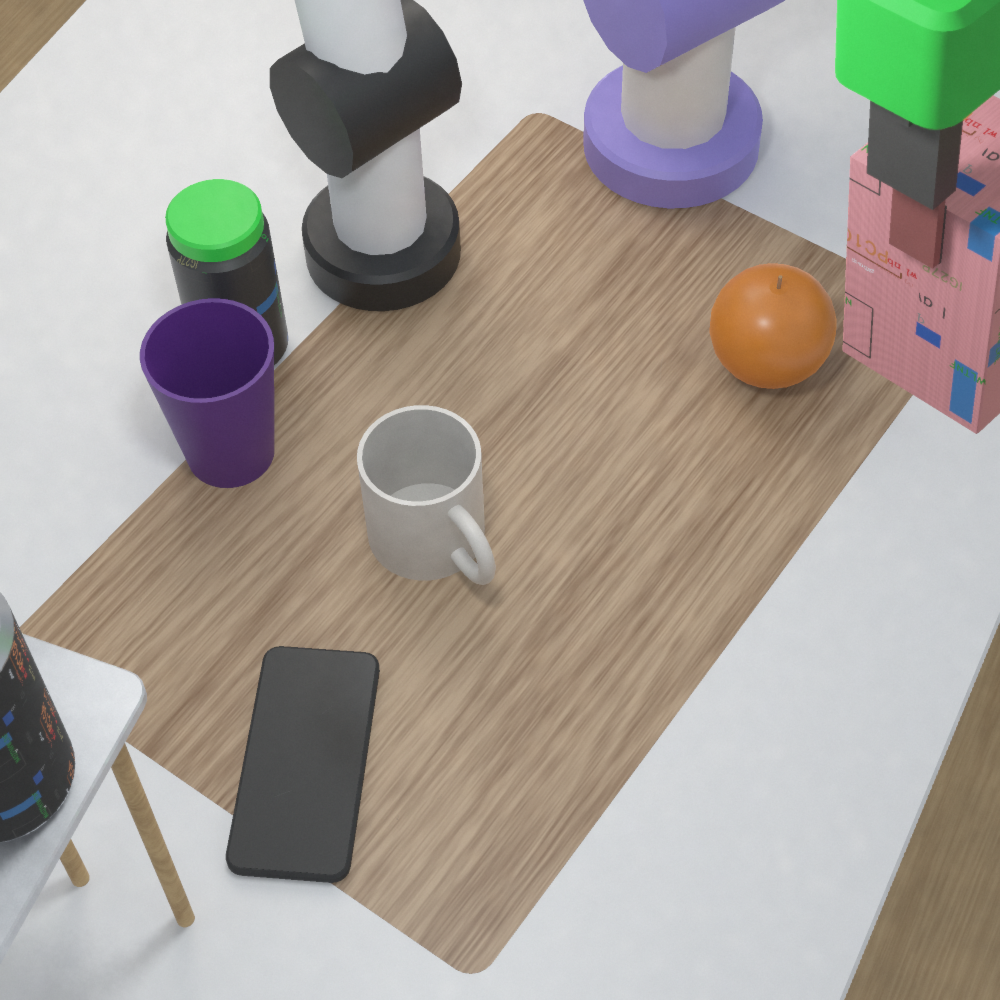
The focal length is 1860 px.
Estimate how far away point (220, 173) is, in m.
1.321
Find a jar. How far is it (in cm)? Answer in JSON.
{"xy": [225, 251], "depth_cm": 111.2}
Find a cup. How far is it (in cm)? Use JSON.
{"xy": [210, 367], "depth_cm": 115.6}
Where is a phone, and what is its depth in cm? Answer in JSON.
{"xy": [304, 765], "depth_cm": 104.5}
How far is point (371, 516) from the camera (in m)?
1.093
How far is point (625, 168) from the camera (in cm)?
127.2
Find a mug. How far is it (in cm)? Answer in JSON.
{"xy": [425, 471], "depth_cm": 114.8}
